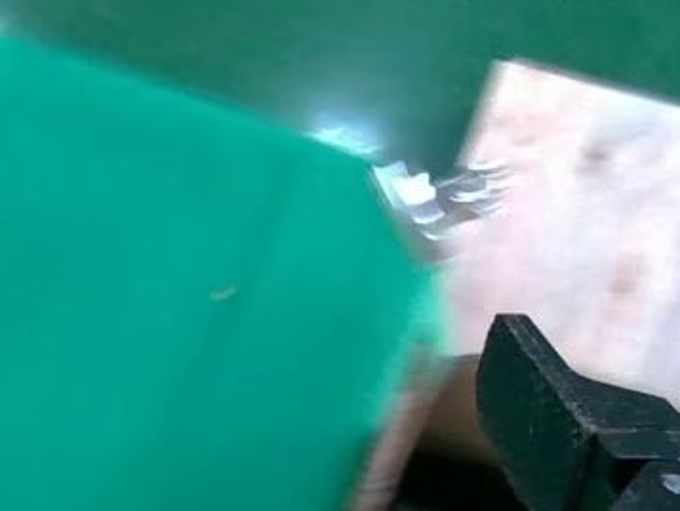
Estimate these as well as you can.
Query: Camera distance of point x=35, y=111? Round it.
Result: 53cm
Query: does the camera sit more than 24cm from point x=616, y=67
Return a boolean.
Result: true
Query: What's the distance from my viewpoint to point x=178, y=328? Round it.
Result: 49cm
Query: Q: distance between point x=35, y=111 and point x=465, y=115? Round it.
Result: 27cm
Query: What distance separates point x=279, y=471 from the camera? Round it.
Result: 46cm
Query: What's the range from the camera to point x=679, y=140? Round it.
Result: 46cm
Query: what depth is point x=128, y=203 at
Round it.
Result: 51cm
